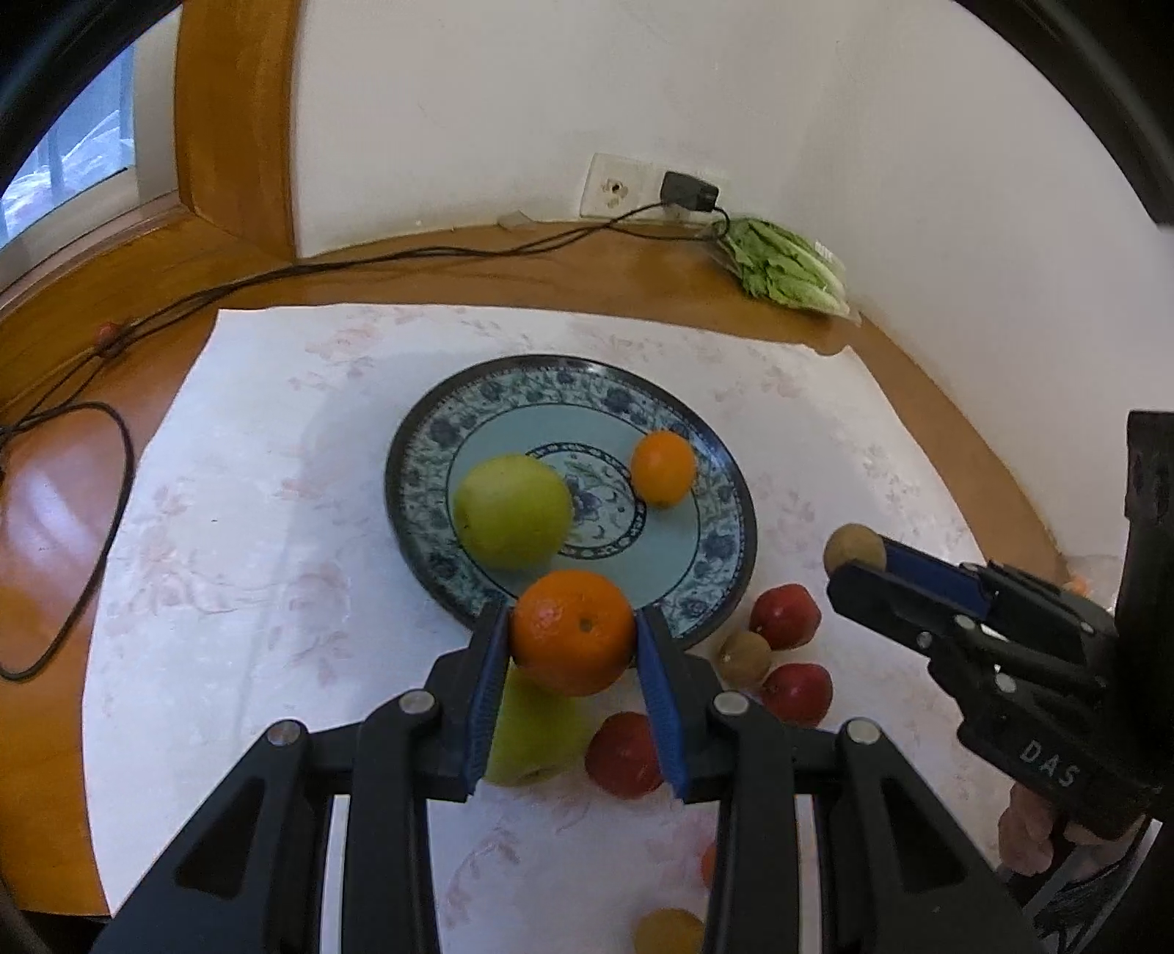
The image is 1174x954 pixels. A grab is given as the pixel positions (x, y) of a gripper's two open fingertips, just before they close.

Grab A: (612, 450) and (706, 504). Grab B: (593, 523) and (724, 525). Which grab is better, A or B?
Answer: A

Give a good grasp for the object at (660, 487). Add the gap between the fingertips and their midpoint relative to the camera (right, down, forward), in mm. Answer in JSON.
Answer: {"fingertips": [[606, 459], [702, 511]], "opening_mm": 54, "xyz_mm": [41, -8, 220]}

